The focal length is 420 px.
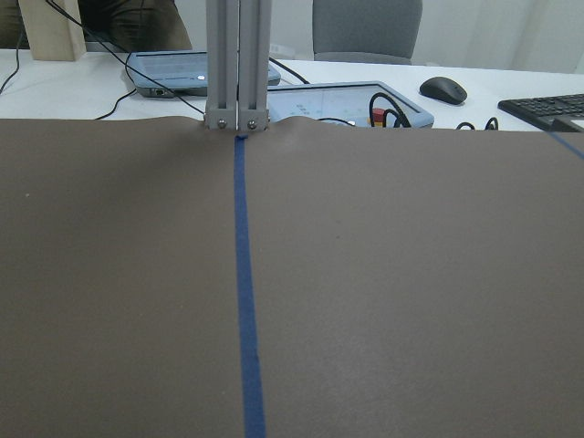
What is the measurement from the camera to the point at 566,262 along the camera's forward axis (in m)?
0.33

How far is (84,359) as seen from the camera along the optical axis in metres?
0.23

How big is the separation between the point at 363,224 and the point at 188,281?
14.8 cm

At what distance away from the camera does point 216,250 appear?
1.002ft

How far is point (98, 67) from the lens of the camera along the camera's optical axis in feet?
3.01

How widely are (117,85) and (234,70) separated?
20.70 inches

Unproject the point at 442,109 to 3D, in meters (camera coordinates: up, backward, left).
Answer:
(0.226, -0.863, -0.306)

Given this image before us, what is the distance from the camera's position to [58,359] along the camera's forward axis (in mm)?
224

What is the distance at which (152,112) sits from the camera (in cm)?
75.3

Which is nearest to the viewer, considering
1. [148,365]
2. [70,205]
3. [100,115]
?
[148,365]

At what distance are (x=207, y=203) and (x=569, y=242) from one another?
30.3 cm

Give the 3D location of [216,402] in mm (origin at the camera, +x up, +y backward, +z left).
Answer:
(-91, -212, 38)

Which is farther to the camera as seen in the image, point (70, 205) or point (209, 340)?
point (70, 205)

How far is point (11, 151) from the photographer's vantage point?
1.306 feet

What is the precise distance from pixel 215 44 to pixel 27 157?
0.20m

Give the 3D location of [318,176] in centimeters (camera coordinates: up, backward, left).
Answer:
(4.2, -40.3, -2.5)

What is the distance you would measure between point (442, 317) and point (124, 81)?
81.3 centimetres

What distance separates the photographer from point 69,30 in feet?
2.93

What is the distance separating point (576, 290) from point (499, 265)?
53 mm

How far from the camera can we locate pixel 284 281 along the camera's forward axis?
0.935ft

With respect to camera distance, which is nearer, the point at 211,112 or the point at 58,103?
the point at 211,112

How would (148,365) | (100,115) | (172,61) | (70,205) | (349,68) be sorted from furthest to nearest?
(349,68), (172,61), (100,115), (70,205), (148,365)
